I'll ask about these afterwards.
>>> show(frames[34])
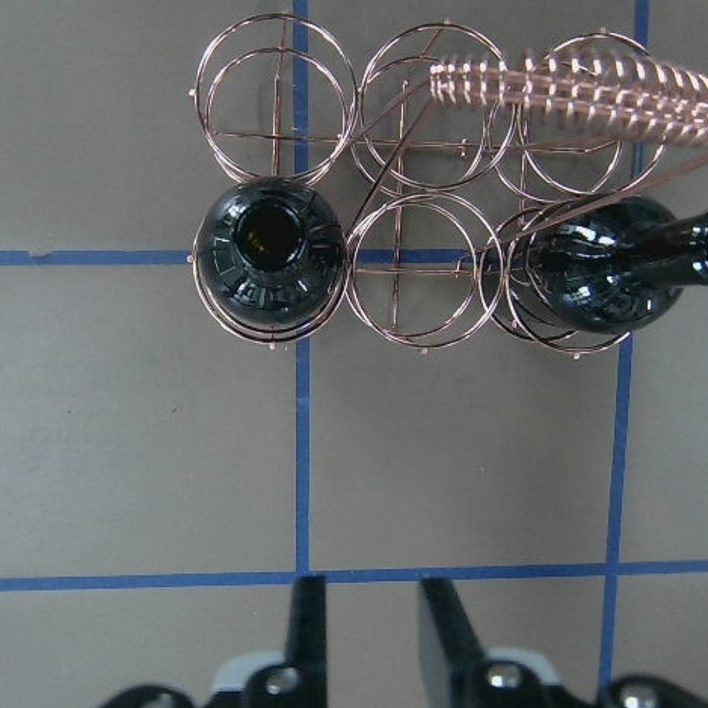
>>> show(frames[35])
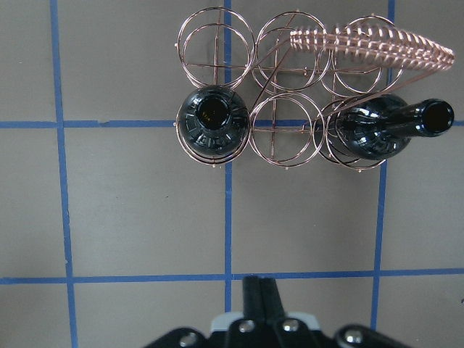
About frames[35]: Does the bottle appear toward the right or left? right
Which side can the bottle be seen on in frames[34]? right
